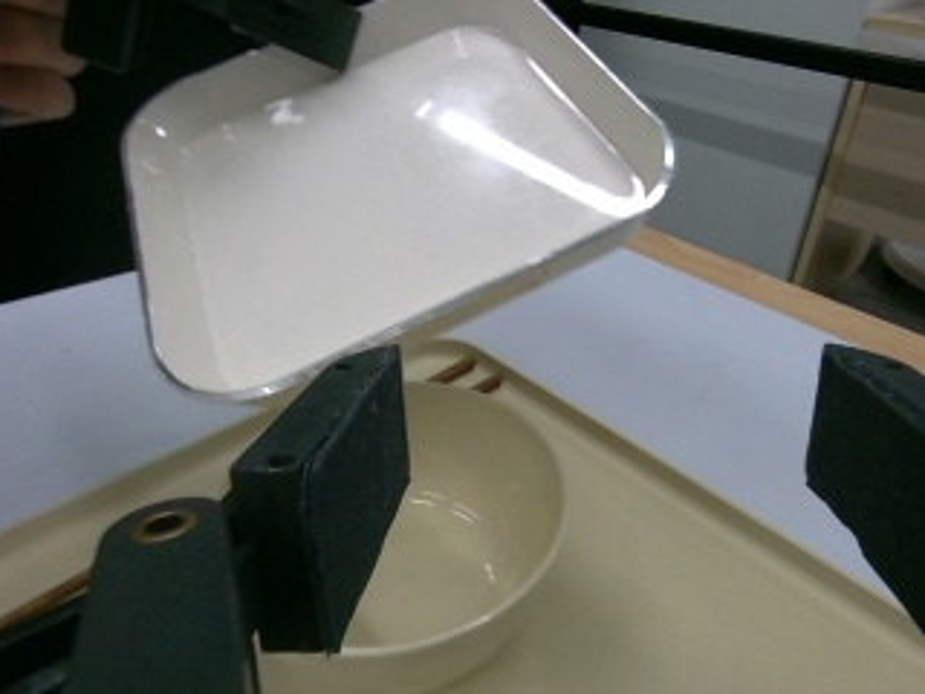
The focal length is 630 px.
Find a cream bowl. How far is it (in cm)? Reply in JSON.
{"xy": [469, 547], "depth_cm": 27.6}
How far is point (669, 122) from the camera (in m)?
1.553
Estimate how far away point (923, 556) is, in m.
0.075
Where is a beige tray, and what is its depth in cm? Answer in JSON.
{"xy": [686, 605], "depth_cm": 26.0}
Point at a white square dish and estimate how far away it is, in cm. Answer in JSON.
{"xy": [371, 195], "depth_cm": 20.9}
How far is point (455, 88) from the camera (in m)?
0.233
